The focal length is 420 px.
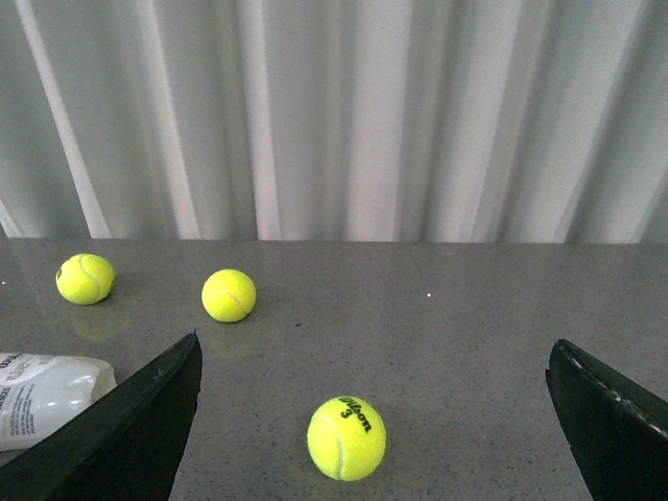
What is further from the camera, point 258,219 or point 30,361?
point 258,219

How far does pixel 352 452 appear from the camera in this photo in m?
0.332

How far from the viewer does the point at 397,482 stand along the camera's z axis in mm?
356

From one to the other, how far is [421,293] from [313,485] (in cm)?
31.9

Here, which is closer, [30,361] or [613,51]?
[30,361]

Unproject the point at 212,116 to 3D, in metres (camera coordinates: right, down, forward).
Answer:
(-0.188, -0.215, 0.639)

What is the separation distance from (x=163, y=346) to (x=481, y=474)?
1.220 ft

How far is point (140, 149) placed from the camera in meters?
0.675

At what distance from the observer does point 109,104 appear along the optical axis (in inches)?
24.61

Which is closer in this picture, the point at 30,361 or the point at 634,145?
the point at 30,361

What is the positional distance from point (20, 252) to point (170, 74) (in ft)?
1.287

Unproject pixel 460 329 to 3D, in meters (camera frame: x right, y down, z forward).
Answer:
(0.163, 0.095, 0.534)

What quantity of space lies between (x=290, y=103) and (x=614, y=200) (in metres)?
0.583

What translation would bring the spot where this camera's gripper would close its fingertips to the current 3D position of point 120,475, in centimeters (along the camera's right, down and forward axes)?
(-4.4, 1.5, -3.1)

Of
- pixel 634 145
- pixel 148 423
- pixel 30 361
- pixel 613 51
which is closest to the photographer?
pixel 148 423

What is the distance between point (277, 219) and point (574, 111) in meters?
0.503

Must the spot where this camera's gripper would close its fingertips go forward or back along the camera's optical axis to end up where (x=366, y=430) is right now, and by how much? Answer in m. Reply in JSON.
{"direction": "forward", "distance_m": 0.244}

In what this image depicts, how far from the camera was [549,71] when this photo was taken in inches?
24.59

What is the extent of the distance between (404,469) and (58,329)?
45.0cm

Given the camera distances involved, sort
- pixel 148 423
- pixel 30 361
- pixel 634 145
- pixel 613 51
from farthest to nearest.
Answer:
1. pixel 634 145
2. pixel 613 51
3. pixel 30 361
4. pixel 148 423

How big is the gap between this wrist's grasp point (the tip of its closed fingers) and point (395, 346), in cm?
41.9

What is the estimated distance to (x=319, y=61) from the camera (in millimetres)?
601

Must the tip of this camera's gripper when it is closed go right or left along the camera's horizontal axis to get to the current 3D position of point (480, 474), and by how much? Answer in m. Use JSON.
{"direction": "right", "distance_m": 0.121}

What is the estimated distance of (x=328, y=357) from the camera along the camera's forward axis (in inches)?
19.16

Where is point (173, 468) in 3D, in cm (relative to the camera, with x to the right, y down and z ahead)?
(-3.4, 4.5, 8.8)

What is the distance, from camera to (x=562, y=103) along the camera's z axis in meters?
0.640

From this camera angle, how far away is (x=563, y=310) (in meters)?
0.576
